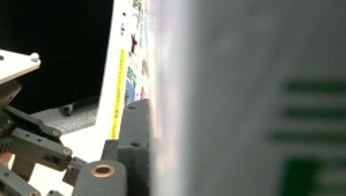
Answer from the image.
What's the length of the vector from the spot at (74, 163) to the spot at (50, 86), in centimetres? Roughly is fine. 119 cm
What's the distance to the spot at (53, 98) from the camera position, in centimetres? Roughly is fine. 135 cm
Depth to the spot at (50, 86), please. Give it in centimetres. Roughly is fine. 132 cm
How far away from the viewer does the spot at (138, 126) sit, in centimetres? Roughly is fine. 10 cm
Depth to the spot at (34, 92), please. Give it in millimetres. 1276 mm
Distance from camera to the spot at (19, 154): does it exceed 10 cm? yes
